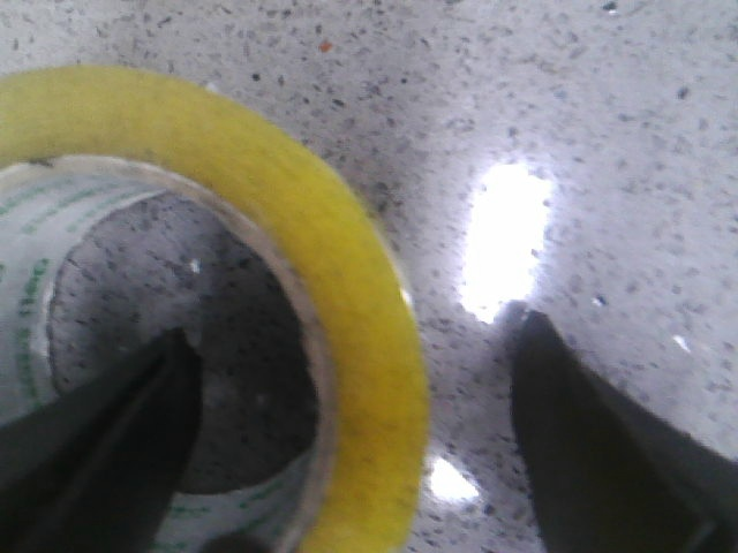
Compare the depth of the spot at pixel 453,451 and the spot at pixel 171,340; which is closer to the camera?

spot at pixel 171,340

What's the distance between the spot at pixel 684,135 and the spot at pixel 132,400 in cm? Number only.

12.9

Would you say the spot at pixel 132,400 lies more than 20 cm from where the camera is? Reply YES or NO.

NO

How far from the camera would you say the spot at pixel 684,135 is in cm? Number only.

13.2

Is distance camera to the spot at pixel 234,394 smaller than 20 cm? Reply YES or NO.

YES

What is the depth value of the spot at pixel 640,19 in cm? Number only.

13.2

